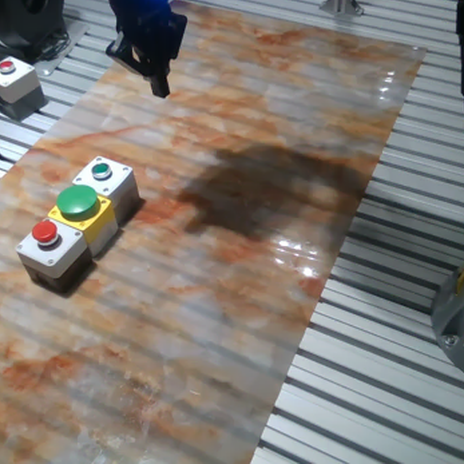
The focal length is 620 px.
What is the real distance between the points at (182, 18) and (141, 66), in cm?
9.1
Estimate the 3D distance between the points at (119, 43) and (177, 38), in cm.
9.2
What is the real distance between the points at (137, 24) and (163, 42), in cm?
4.7
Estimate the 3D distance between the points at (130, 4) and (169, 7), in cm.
7.3
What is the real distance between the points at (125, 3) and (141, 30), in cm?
4.3
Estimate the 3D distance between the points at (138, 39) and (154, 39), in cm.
2.2
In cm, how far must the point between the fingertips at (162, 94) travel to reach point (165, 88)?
1.0
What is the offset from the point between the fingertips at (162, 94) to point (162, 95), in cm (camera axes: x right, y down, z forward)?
0.2, 0.5, -1.4
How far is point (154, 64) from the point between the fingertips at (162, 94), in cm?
5.5
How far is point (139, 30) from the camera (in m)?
0.763
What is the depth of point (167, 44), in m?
0.801
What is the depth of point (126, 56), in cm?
76.0
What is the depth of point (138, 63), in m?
0.779
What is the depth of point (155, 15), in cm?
77.6
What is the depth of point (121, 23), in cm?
75.3
